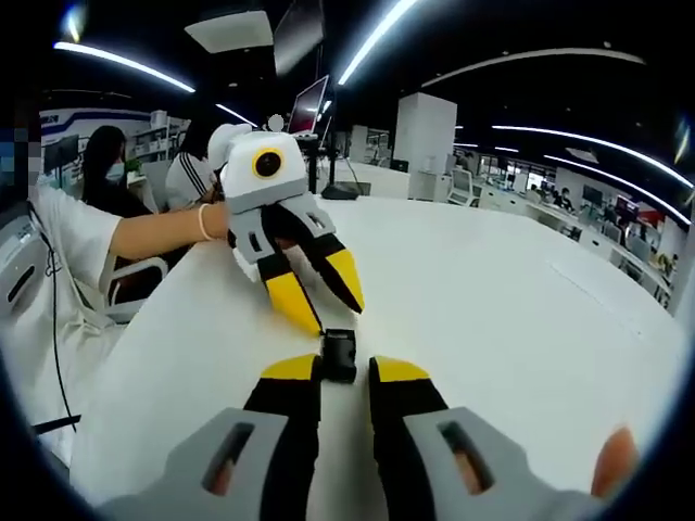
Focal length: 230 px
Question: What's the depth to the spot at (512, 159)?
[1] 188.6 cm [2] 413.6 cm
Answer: 2

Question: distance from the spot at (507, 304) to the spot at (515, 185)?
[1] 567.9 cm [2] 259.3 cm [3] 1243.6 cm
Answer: 1

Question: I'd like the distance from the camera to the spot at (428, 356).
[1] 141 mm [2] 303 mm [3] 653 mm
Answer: 1

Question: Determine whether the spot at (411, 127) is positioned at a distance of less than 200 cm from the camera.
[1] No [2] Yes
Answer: 1

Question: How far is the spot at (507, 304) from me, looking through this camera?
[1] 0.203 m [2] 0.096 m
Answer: 1

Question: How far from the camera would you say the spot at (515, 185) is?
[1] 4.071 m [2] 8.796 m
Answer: 1

